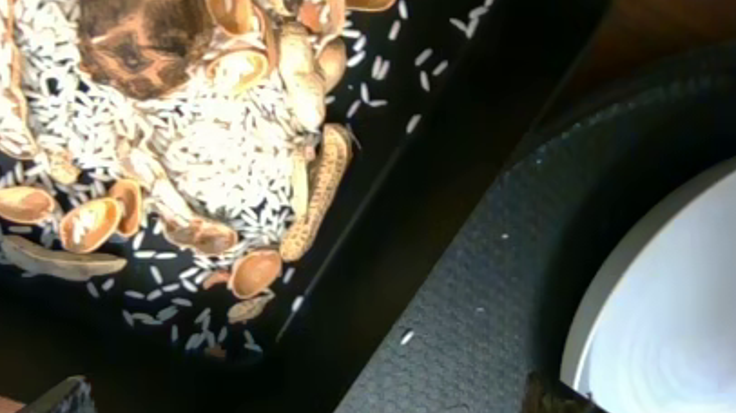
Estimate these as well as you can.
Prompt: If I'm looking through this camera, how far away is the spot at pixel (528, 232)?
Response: 22.5 centimetres

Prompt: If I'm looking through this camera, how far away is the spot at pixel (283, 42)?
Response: 16.8 centimetres

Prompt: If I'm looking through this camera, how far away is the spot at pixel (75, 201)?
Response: 16.8 centimetres

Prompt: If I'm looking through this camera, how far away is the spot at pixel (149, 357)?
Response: 18.7 centimetres

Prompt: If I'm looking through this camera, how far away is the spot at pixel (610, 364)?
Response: 26.1 centimetres

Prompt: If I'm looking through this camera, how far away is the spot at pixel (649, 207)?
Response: 23.9 centimetres

